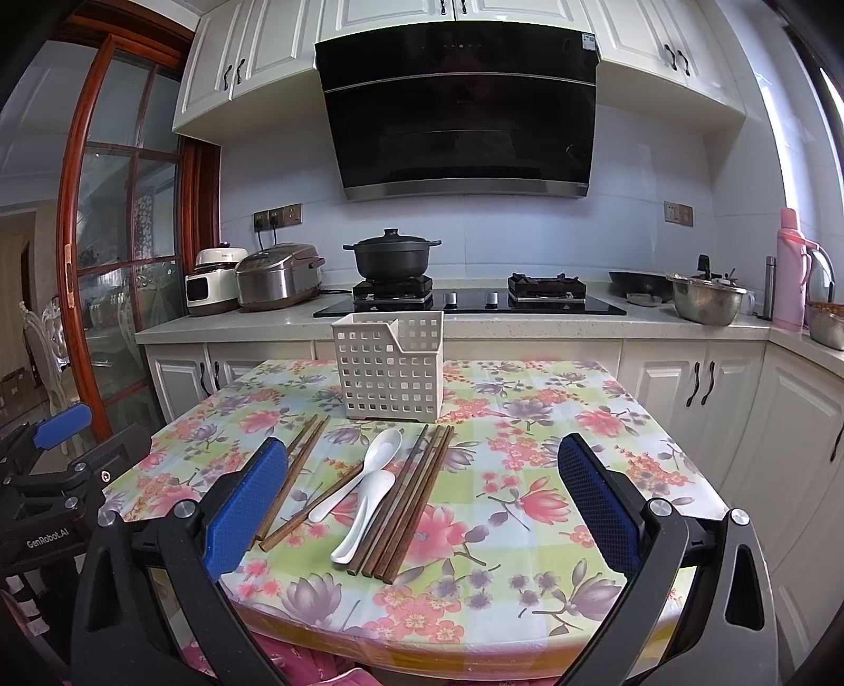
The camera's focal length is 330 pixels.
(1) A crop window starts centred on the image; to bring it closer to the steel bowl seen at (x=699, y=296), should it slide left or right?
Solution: right
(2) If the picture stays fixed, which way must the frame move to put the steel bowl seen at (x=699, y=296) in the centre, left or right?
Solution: right
